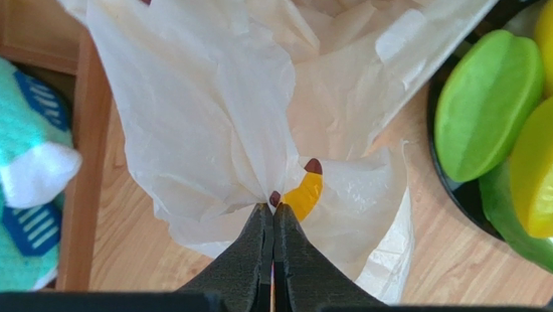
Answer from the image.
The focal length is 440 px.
The picture puts pixel (442, 89) at a depth of 271 millimeters.
Out of pixel (391, 127) and pixel (535, 199), closest to the camera is pixel (535, 199).
Between pixel (391, 127) and pixel (74, 192), the distance is 238 millimeters.
Weighing pixel (253, 205) against pixel (449, 126) for camera distance, the nearer is pixel (253, 205).
The distance between the lens and pixel (34, 239) is 306 millimeters.
